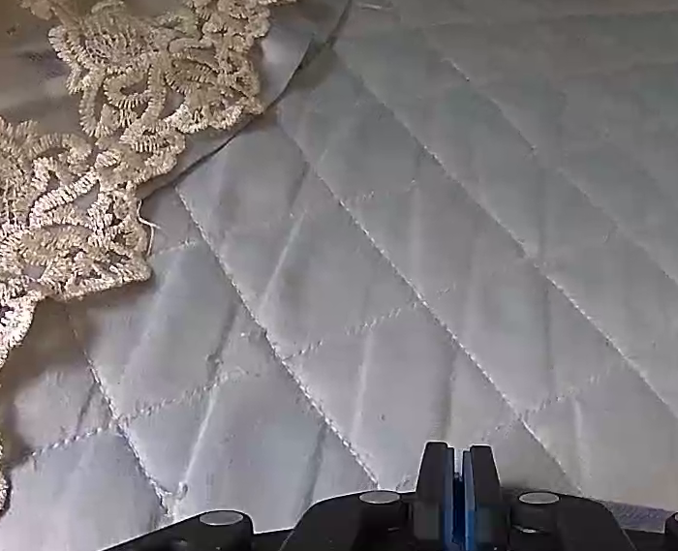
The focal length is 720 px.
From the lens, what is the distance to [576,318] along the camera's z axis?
0.711 feet

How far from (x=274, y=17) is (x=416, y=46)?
6.5cm

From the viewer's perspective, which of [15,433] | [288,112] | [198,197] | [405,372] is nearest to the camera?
[15,433]

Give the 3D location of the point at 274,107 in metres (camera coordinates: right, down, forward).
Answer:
(-0.024, -0.059, 0.252)

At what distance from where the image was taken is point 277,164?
0.234m

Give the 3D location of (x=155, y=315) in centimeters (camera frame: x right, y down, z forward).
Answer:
(-4.9, 1.0, 18.9)

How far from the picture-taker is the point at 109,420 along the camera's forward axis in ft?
0.549

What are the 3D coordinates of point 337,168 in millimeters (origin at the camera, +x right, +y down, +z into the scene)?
(-1, -36, 239)

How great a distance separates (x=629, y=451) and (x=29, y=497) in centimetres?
15.8

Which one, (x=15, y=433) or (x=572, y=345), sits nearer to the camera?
(x=15, y=433)

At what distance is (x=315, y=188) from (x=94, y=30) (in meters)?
0.095

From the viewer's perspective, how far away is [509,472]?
177 millimetres

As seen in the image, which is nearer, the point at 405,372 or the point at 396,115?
the point at 405,372

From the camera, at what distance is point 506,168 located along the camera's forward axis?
260 mm

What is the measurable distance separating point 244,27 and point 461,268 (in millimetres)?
125

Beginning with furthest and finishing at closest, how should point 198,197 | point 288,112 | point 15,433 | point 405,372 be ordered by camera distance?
point 288,112
point 198,197
point 405,372
point 15,433

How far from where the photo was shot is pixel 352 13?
30.6cm

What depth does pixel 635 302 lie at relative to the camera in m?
0.226

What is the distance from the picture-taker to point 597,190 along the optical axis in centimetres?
26.2

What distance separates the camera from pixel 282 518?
160 mm

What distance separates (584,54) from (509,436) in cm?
22.5

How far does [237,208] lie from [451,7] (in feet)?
0.579
